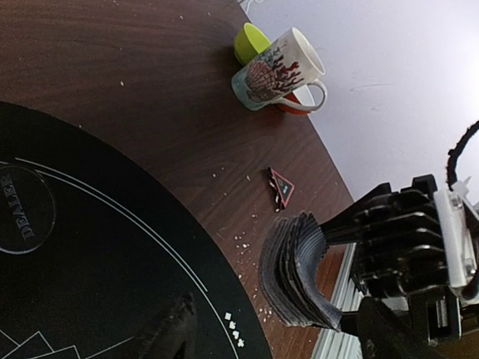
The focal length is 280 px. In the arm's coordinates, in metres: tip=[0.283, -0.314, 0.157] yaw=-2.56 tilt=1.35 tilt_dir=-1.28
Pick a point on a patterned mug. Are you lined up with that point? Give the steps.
Patterned mug: pixel (288, 66)
Where the gripper would land if lowered straight down: (276, 310)
Error right in the picture ≈ 0.071 m
Error up in the picture ≈ 0.360 m
Picture right, in the arm's axes = (cos(yaw), sin(yaw)) = (cos(-2.56), sin(-2.56)) = (-0.836, -0.549)
Picture up, in the arm's axes = (-sin(yaw), cos(yaw)) = (0.549, -0.836)
Move = error right * picture right + error up * picture up = 0.071 * (-0.836, -0.549) + 0.360 * (0.549, -0.836) = (0.138, -0.340) m
Goal = tip + move = (0.283, -0.314) + (0.138, -0.340) = (0.421, -0.654) m
Distance to move = sqrt(0.138^2 + (-0.340)^2) = 0.367 m
Lined up (within 0.02 m)? 0.367 >= 0.02, so no
